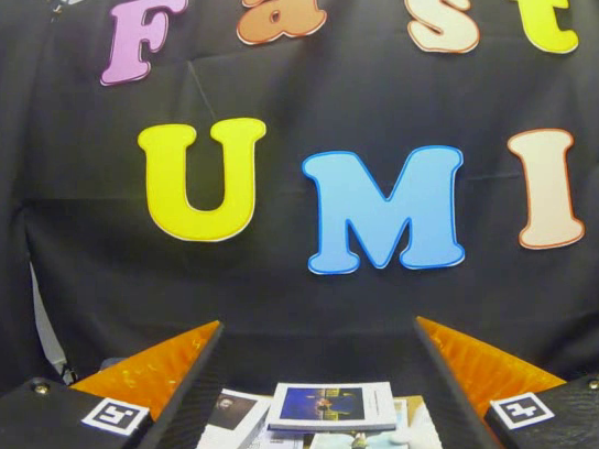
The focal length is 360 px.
How far away does the surface at 492,276 sit from the point where this was shot (inches)? Answer in JSON.

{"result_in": 29.3}

How much greater is the camera distance to the surface at 61,291 than to the surface at 545,292 (inches)? Answer in JSON.

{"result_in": 10.8}

Less than 58 inches between the lens and the surface at 258,120? Answer in JSON.

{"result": true}

the depth at the surface at 153,302 (inches)? Answer in JSON.

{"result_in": 36.5}

